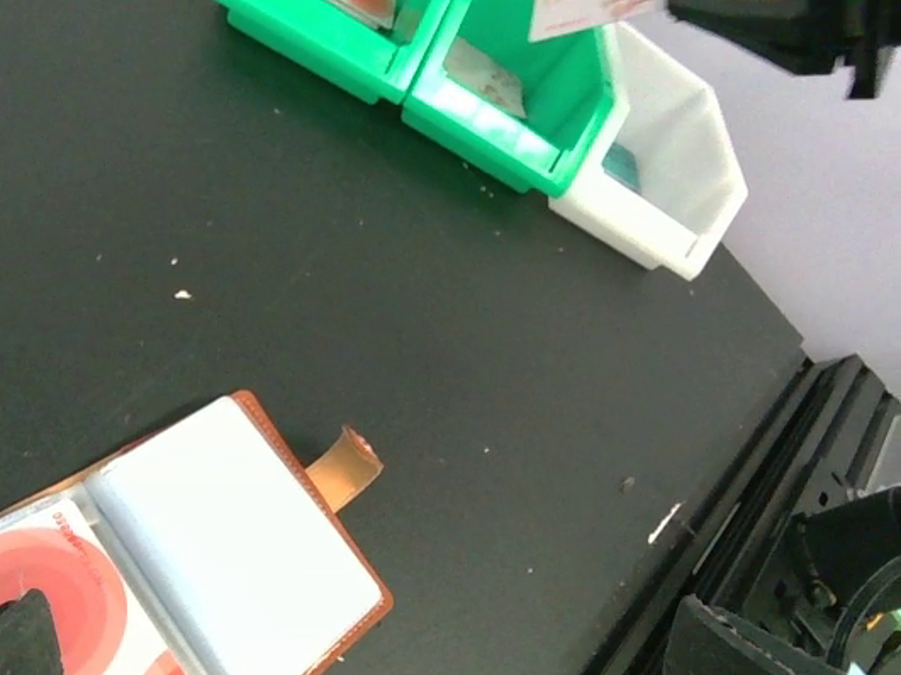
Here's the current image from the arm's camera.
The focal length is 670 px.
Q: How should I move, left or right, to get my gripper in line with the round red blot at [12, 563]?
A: left
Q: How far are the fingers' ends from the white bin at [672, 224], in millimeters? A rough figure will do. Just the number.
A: 439
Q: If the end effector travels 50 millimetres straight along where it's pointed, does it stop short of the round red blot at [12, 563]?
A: Yep
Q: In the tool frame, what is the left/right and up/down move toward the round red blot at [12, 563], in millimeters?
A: left: 104 and down: 55
